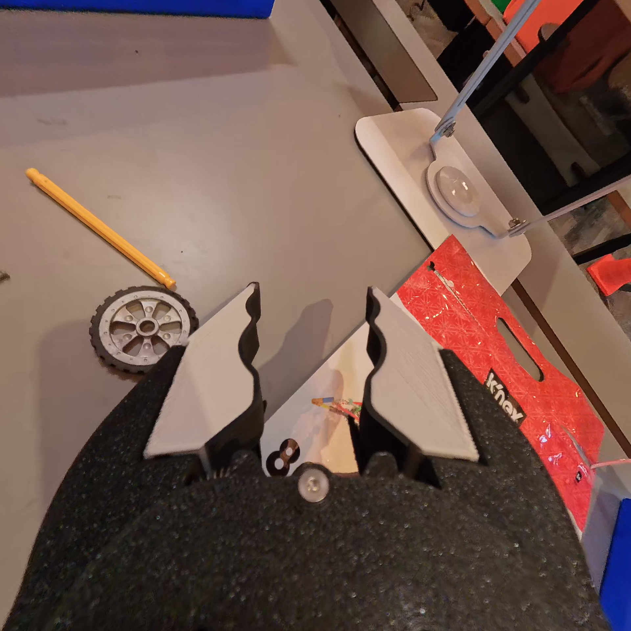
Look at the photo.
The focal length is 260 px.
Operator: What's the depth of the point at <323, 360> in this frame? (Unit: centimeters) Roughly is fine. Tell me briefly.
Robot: The depth of the point at <323, 360> is 17 centimeters.
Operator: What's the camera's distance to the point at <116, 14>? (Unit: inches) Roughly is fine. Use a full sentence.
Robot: The estimated depth of the point at <116, 14> from the camera is 7 inches.
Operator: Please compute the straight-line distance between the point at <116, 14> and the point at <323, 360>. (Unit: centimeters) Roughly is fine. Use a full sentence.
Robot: A straight line from the point at <116, 14> to the point at <323, 360> would be 29 centimeters long.
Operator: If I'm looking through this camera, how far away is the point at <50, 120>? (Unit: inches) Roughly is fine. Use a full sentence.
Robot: The point at <50, 120> appears at a camera distance of 6 inches.
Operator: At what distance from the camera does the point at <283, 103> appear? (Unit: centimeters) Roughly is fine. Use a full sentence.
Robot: In camera coordinates, the point at <283, 103> has a depth of 23 centimeters.
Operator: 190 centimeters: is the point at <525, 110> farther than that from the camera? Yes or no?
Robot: no
